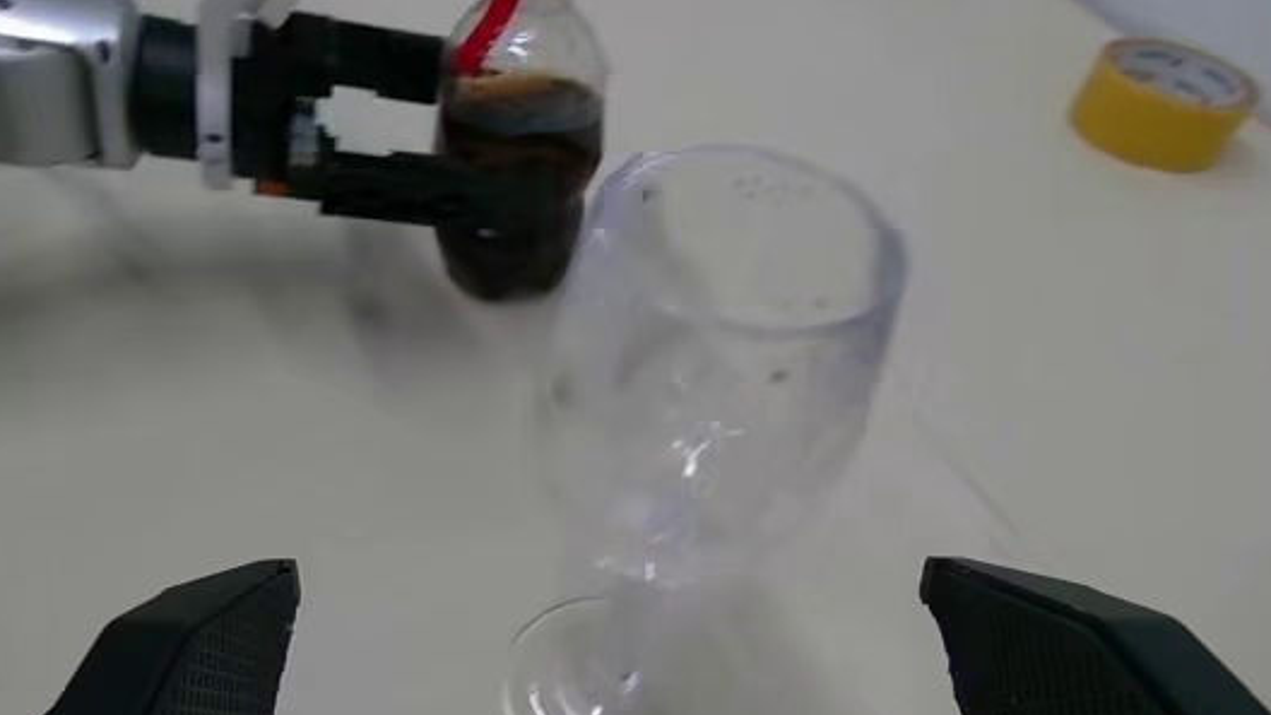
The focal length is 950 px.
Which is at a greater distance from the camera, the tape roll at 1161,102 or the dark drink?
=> the tape roll
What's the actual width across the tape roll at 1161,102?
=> 8.8 cm
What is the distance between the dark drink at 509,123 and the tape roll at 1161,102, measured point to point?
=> 43.5 cm
